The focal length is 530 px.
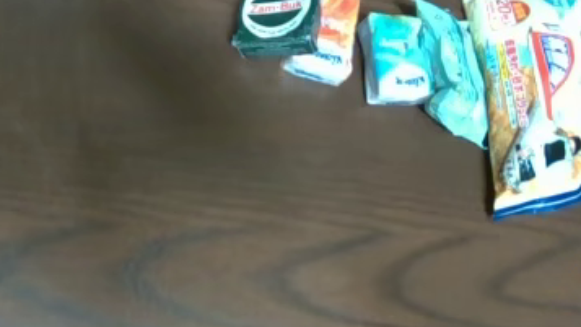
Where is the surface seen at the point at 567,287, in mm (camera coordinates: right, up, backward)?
(239, -109, -482)

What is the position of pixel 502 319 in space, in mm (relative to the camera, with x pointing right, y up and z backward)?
(174, -130, -453)

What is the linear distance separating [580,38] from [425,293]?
0.263 meters

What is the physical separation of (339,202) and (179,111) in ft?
0.479

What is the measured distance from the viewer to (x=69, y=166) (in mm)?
369

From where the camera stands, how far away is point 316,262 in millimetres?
412

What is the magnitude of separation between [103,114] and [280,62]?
15.2cm

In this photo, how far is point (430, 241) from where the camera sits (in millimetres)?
450

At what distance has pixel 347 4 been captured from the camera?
45.1 centimetres

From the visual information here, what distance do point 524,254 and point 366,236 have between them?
14.9cm

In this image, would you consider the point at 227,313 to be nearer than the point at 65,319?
No

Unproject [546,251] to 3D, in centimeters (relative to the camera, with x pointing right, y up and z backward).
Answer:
(22.1, -7.8, -48.5)

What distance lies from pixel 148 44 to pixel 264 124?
11.1 cm

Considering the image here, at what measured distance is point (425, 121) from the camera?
47.9cm

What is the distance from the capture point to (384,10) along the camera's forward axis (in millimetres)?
496

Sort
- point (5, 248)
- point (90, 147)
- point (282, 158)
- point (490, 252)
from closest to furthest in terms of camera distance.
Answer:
point (5, 248) < point (90, 147) < point (282, 158) < point (490, 252)

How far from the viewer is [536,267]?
1.566 ft

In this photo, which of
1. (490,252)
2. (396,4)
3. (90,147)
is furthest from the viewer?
(396,4)

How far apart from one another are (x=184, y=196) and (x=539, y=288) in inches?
12.37

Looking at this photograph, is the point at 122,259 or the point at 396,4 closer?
the point at 122,259

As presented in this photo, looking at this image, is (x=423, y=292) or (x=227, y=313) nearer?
(x=227, y=313)

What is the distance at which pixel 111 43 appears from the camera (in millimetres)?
404

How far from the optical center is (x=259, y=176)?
416mm
